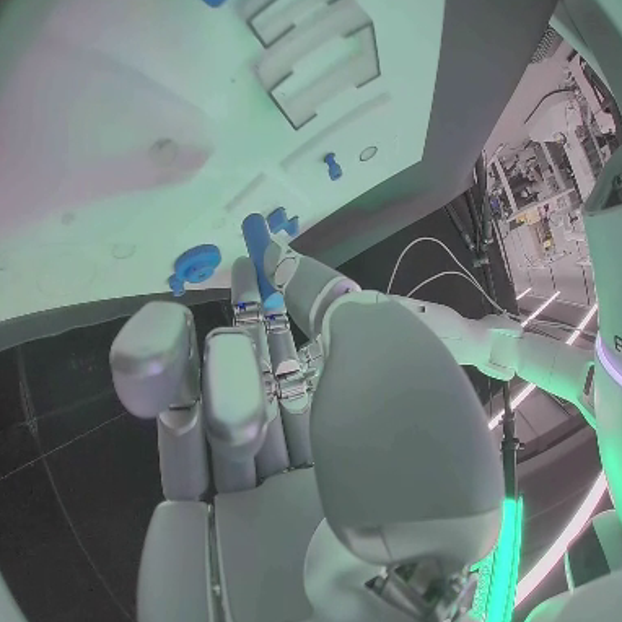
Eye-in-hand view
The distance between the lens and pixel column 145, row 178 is 11.9 centimetres.
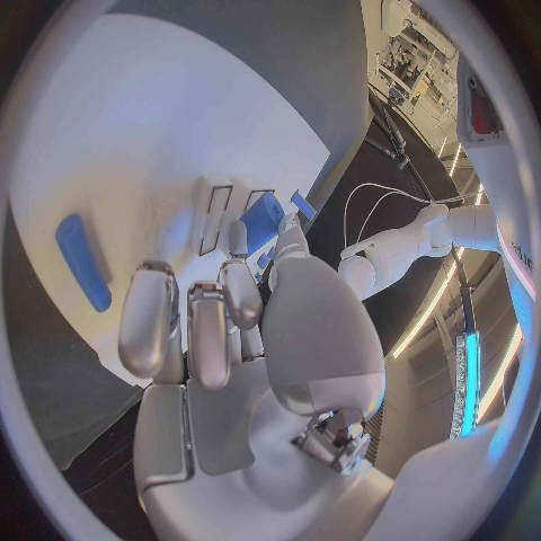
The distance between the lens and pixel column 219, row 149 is 8.6 centimetres.
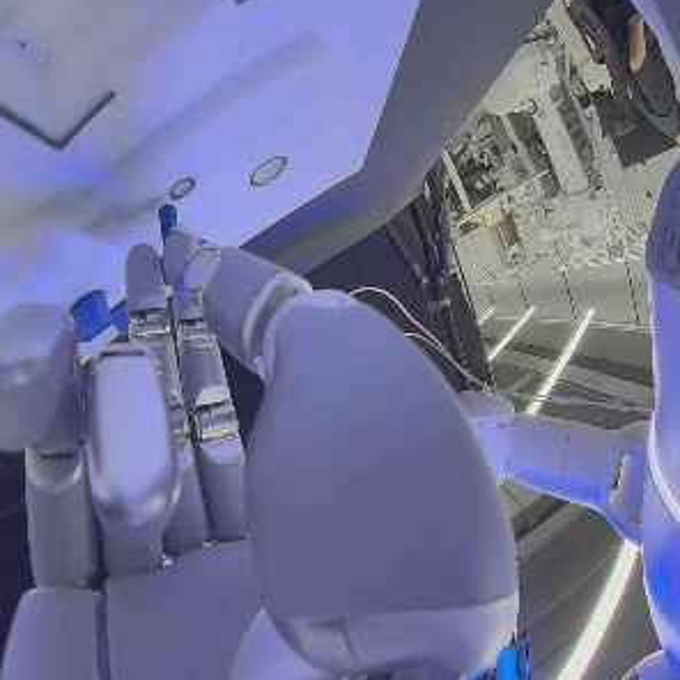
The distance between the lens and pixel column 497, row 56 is 19.1 centimetres.
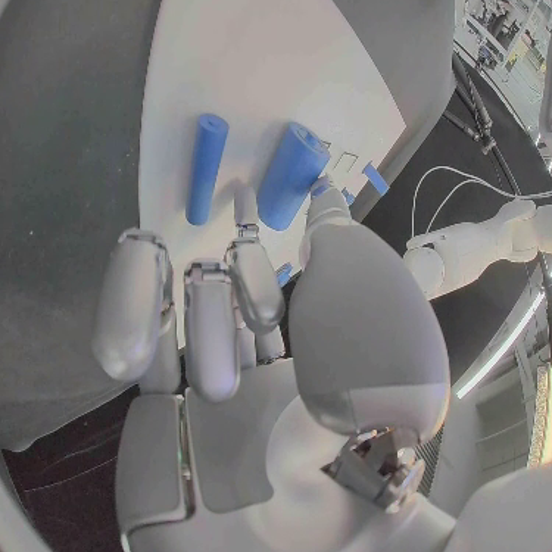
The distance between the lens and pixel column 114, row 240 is 9.3 centimetres.
